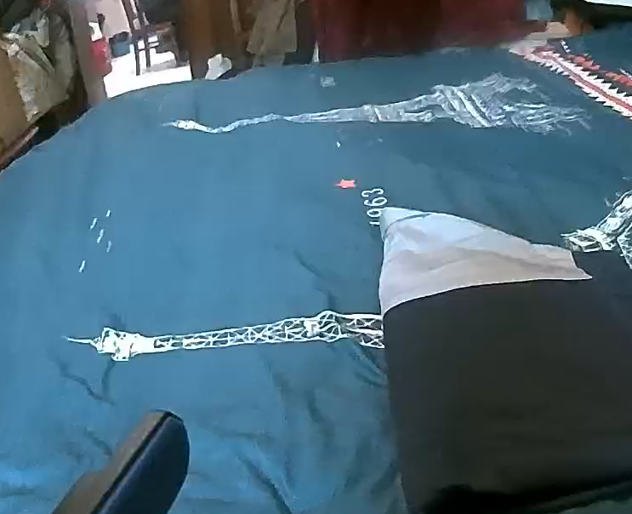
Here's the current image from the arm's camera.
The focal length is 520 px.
Determine whether the spot at pixel column 185, row 316 or the spot at pixel column 156, row 433 is closer to the camera. spot at pixel column 156, row 433
Say whether the spot at pixel column 283, row 122 is located less than 2000 millimeters from the camera that shot this. Write 1 for yes and 0 for no. 1
Find the depth of the spot at pixel column 286, row 142. [millimeters] Number only. 863
Does the spot at pixel column 629, row 187 fall at a range of less than 1000 millimeters from the camera? Write 1 for yes and 0 for no. 1
Can you see whether the spot at pixel column 230, row 263 or the spot at pixel column 520, row 51 is farther from the camera? spot at pixel column 520, row 51
Roughly how far is the spot at pixel column 520, row 51 from the spot at pixel column 629, row 187 in the actual scene? [millimeters] Number only. 814
Please determine how far apart the spot at pixel column 230, row 263 and the spot at pixel column 156, row 433 are. [millimeters] Number only. 507
